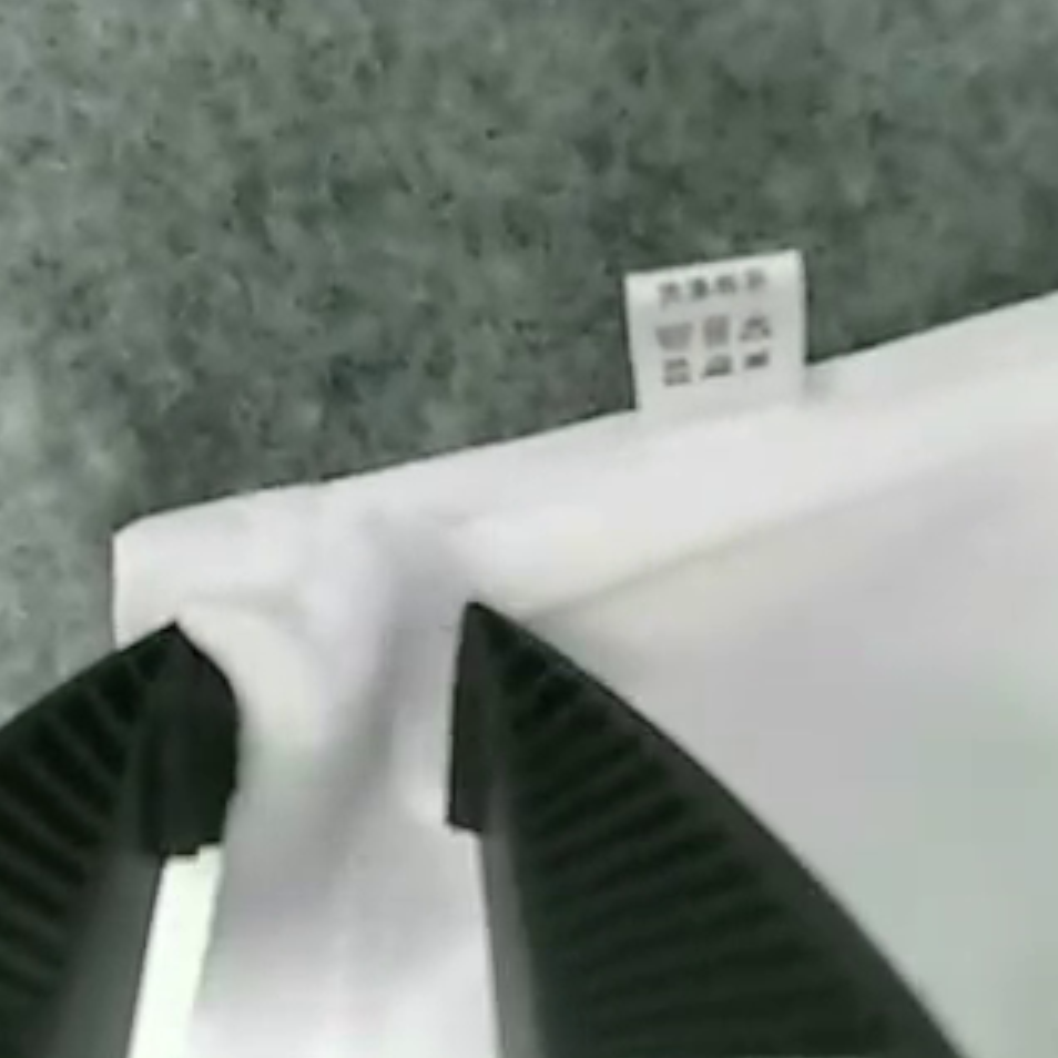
1. Depth estimate for the small tag, please. Measure in cm.
About 12.8cm
2. Does a 3cm opening suffice to grasp the small tag across its width? Write 1 for yes and 0 for no.
1
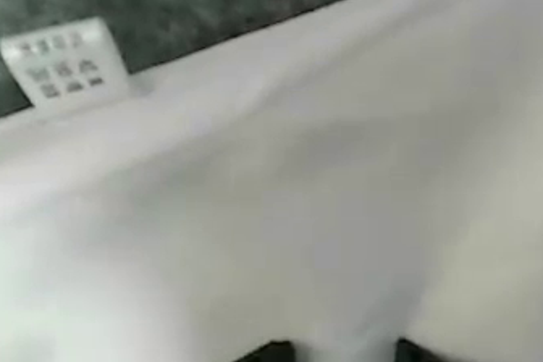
3. Depth estimate for the small white label, please. Measure in cm.
About 10.8cm
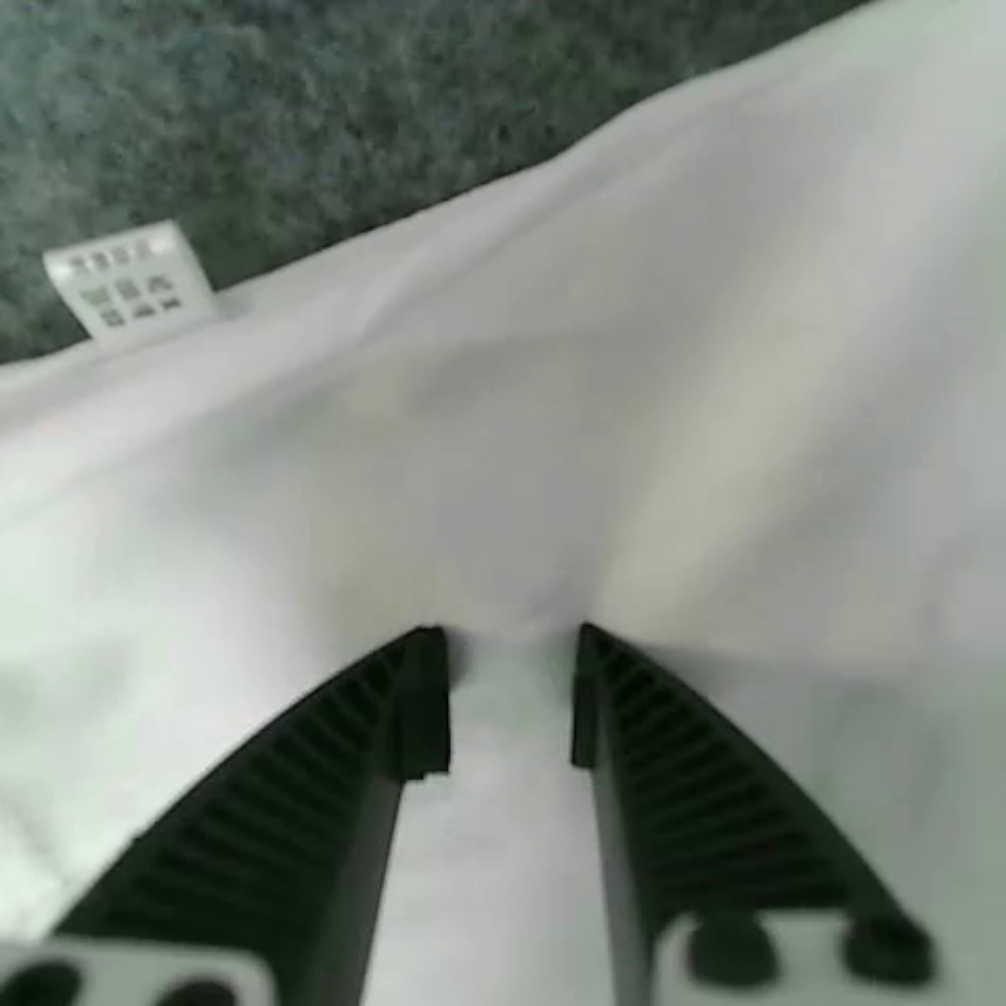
4. Depth estimate for the white cloth, please. Measure in cm.
About 14.2cm
